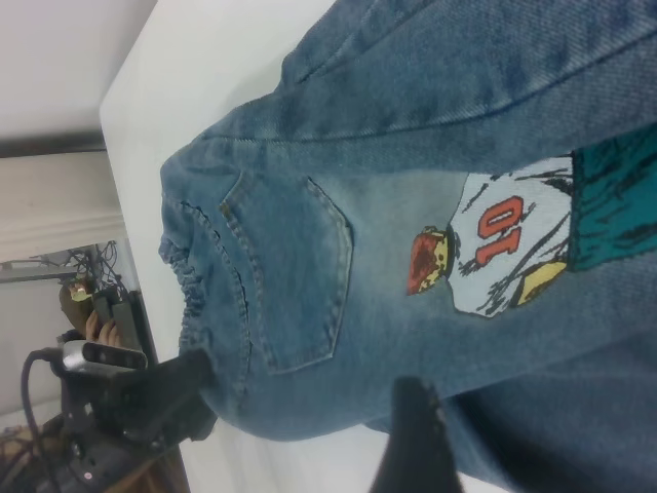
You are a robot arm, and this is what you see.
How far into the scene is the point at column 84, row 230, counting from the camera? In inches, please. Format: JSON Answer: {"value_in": 32.4}
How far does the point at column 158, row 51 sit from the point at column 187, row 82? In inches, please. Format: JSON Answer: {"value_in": 2.6}
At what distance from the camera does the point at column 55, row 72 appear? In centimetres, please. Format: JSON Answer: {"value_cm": 62.9}
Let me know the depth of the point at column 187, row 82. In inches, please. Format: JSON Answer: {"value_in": 18.4}
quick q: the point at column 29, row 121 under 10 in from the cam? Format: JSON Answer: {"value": false}
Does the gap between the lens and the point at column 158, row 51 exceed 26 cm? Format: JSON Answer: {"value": true}
